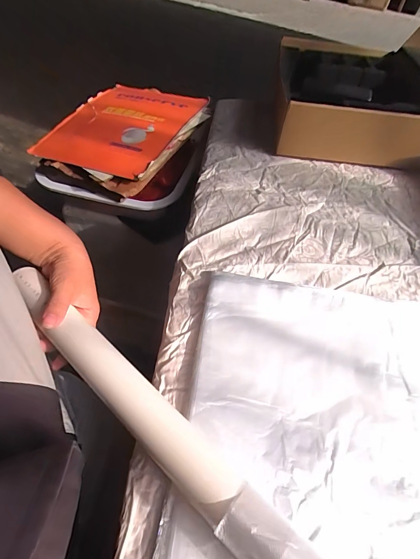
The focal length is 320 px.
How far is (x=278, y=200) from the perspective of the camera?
489 millimetres

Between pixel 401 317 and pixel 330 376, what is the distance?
0.12 meters

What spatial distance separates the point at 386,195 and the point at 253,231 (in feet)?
0.77

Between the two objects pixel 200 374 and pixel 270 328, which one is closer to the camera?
pixel 200 374

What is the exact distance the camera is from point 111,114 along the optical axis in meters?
0.66

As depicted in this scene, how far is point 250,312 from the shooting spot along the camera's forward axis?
0.36 m

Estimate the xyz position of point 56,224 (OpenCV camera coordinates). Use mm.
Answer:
(-179, -65, 378)

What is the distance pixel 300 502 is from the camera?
26.3 cm

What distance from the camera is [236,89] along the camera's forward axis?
3.182 ft

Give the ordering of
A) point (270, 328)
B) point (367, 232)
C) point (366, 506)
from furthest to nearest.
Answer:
point (367, 232) > point (270, 328) > point (366, 506)

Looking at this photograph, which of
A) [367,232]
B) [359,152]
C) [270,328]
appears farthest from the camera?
[359,152]

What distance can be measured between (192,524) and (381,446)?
0.580 feet

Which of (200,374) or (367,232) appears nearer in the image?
(200,374)

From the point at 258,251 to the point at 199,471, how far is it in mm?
266

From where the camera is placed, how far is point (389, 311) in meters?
0.38

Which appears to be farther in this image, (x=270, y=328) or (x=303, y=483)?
(x=270, y=328)

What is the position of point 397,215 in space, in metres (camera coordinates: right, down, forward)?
(0.278, -0.095, 0.480)

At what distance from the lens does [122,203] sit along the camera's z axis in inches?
22.59

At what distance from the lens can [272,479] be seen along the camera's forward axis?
271mm

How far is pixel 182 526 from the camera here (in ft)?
0.82

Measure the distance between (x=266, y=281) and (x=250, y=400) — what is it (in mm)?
144

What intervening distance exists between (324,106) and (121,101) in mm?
449

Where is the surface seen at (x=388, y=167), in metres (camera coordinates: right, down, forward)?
(0.301, -0.190, 0.549)
